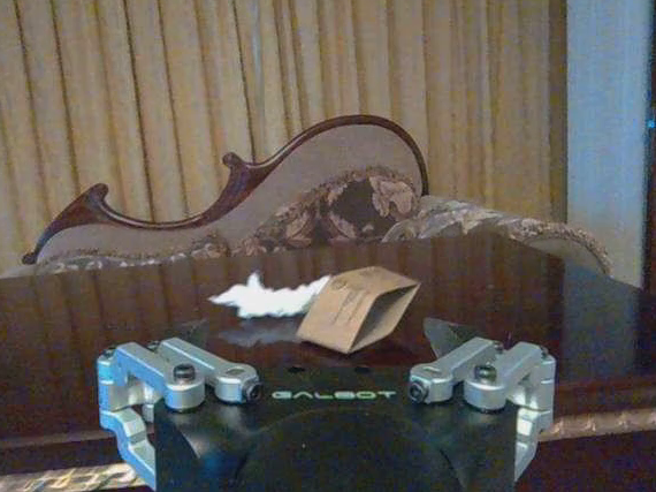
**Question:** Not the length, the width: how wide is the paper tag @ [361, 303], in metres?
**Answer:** 0.069 metres

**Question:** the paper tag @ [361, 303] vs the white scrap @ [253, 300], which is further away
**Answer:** the white scrap

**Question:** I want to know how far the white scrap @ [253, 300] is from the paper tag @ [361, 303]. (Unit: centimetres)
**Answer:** 12.4 centimetres

